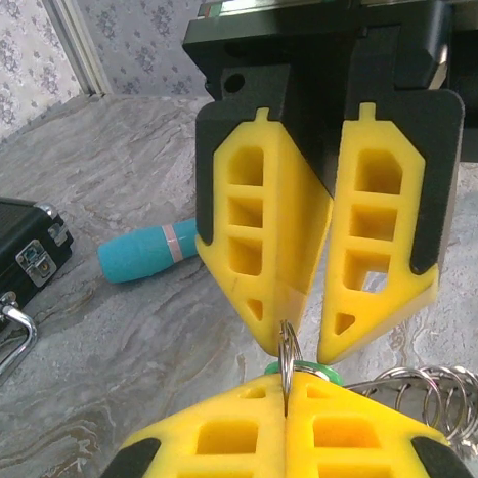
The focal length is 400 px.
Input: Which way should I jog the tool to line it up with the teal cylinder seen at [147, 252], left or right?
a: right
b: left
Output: b: left
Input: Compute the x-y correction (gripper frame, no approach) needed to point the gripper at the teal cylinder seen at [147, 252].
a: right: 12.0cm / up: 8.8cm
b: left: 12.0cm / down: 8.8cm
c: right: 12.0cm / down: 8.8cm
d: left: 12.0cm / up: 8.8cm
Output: b: left: 12.0cm / down: 8.8cm
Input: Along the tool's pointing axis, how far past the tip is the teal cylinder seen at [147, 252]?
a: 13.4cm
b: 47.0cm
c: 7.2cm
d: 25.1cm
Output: d: 25.1cm
